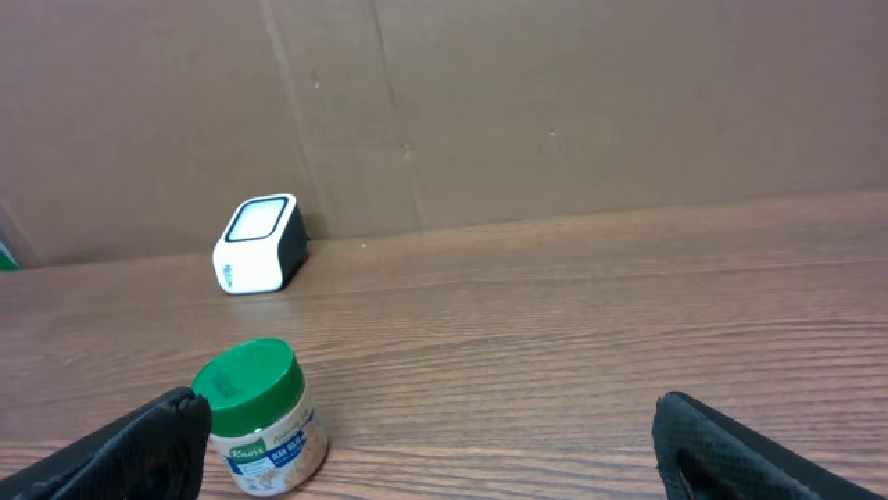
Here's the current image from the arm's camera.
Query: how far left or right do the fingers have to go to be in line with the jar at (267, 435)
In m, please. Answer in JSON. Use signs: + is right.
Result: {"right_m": -0.106}
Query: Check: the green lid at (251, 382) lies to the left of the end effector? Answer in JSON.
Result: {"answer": true}
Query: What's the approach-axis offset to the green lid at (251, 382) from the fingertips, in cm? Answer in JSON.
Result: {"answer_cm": 14.6}
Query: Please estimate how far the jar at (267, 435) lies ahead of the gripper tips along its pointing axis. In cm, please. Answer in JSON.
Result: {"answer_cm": 12.9}
